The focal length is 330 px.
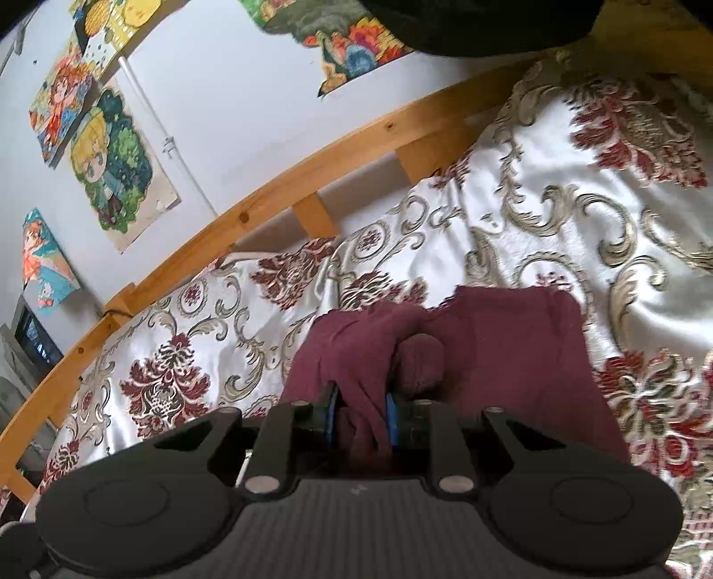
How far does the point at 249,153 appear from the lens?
54.8cm

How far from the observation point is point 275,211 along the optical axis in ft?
1.75

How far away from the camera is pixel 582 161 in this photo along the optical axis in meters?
0.23

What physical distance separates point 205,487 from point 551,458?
7.4cm

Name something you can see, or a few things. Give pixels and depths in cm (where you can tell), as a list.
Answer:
- bedspread (557, 214): 25.1 cm
- garment (513, 356)

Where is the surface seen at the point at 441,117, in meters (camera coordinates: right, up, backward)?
(0.124, 0.290, -0.430)

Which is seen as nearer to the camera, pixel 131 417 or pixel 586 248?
pixel 586 248

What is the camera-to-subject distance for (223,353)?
1.564 feet

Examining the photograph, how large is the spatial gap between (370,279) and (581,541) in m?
0.35

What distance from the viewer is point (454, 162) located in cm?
46.4

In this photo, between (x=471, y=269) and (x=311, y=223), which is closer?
(x=471, y=269)

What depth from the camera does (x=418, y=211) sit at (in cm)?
42.7

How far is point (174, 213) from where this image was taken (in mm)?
615

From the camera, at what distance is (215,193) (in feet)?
1.94

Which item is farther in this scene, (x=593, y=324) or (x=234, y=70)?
(x=234, y=70)

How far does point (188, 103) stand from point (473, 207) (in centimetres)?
57.0

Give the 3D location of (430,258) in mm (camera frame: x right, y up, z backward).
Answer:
(72, 52, -330)

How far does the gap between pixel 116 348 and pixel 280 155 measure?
471mm
